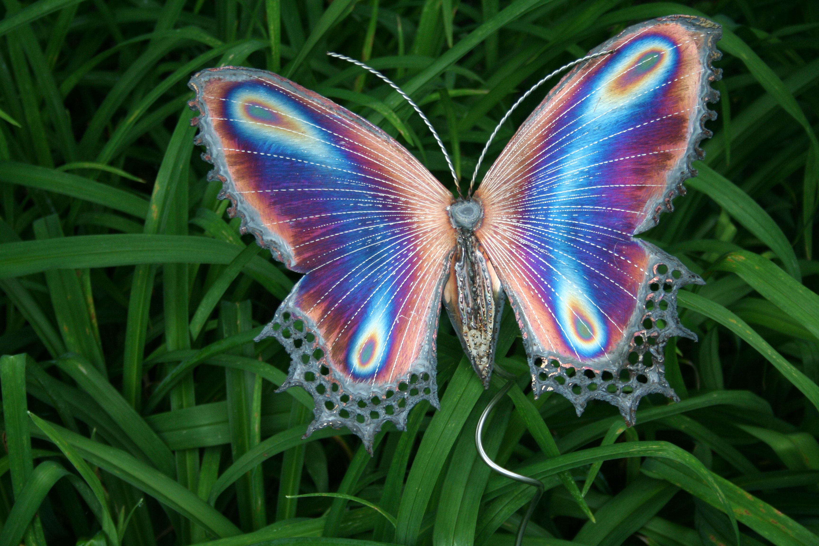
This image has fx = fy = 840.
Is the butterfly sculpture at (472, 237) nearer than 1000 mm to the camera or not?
yep
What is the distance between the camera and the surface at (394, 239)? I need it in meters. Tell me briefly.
The camera is separated from the surface at (394, 239) by 0.428 m.
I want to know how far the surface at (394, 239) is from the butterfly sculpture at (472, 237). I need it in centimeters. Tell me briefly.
distance from the surface at (394, 239) to the butterfly sculpture at (472, 237) is roughly 4.0 cm
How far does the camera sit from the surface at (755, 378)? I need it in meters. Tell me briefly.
The surface at (755, 378) sits 0.576 m from the camera.
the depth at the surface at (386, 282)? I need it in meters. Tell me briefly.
The surface at (386, 282) sits 0.429 m from the camera.
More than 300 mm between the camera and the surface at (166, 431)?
yep
